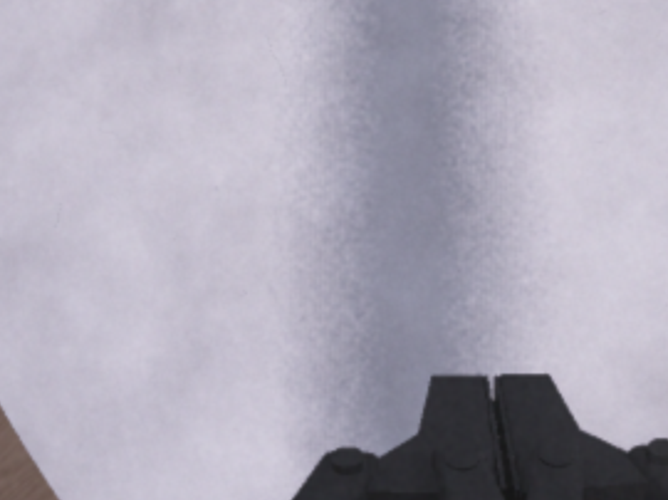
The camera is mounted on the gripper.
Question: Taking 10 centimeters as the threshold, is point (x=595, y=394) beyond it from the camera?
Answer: Yes

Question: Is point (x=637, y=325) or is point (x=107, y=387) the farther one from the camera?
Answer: Point (x=107, y=387)

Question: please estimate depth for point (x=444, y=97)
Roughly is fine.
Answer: 21 centimeters

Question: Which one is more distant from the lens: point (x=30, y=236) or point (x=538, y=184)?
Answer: Point (x=30, y=236)

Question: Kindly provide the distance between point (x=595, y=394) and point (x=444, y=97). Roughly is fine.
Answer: 11 centimeters

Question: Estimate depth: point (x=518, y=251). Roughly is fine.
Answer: 20 centimeters

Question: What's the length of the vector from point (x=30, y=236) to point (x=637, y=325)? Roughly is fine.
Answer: 23 centimeters

